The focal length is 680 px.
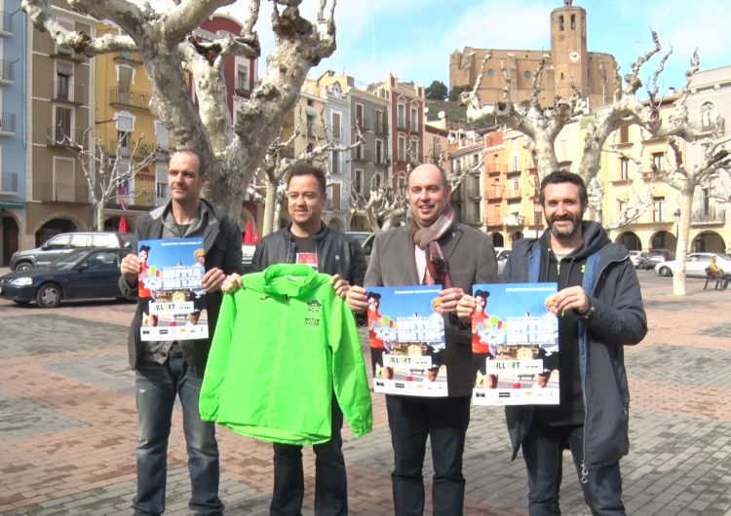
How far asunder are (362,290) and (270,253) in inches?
25.1

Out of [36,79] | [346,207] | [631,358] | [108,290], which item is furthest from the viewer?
[346,207]

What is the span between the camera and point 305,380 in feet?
11.2

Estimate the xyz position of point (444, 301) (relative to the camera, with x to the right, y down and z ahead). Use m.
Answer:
(0.37, 0.20, 3.22)

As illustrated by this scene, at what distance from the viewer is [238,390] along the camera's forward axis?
11.3ft

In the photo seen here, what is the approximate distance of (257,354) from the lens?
346 centimetres

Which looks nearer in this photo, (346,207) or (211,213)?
(211,213)

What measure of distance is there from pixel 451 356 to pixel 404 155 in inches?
2333

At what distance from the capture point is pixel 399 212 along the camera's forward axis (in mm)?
37781

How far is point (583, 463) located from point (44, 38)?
40.5m

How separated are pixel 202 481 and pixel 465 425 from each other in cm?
144

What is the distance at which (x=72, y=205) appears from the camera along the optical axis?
3791 cm

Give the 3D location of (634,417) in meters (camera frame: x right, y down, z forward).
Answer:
(2.75, 1.62, 6.96)

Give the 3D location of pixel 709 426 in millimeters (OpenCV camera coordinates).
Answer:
(3279, 1614, 6520)

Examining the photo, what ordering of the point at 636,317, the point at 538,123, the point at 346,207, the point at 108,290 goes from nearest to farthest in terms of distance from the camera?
1. the point at 636,317
2. the point at 538,123
3. the point at 108,290
4. the point at 346,207

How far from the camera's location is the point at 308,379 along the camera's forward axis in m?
3.40

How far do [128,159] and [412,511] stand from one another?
40.0 metres

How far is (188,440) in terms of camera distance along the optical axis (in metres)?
3.71

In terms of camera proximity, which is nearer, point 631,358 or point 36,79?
point 631,358

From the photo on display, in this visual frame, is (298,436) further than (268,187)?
No

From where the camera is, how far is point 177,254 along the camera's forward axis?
11.9ft

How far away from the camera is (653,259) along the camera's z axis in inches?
1743

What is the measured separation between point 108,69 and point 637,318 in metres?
41.7
